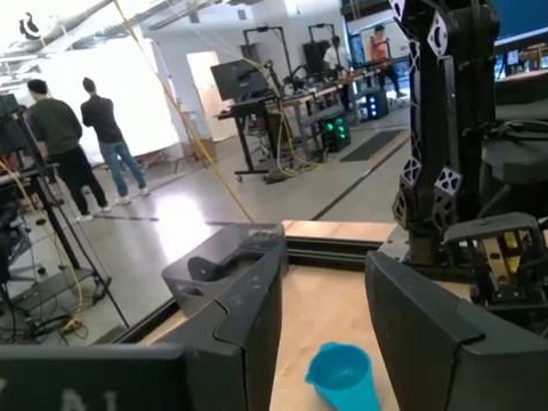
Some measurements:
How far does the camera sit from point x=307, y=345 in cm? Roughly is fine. about 48 centimetres
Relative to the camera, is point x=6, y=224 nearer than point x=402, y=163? yes
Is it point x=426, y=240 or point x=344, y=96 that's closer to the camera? point x=426, y=240
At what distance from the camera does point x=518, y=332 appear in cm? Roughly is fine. about 6 centimetres
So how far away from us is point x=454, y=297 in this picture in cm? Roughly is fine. about 7 centimetres
